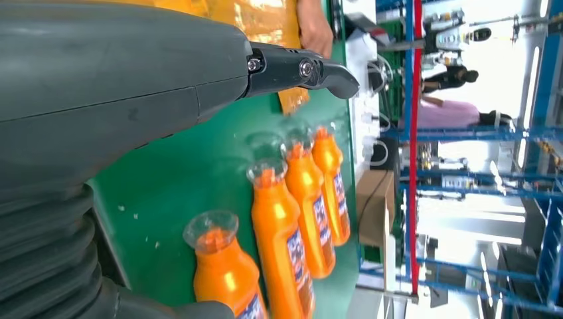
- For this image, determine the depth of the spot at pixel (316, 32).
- The spot at pixel (316, 32) is at a depth of 54.7 cm.
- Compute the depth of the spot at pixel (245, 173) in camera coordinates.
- Relative to the camera, the spot at pixel (245, 173) sits at a depth of 42.9 cm.
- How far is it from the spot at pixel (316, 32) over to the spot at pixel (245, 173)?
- The straight-line distance between the spot at pixel (316, 32) and the spot at pixel (245, 173) is 31.3 cm.
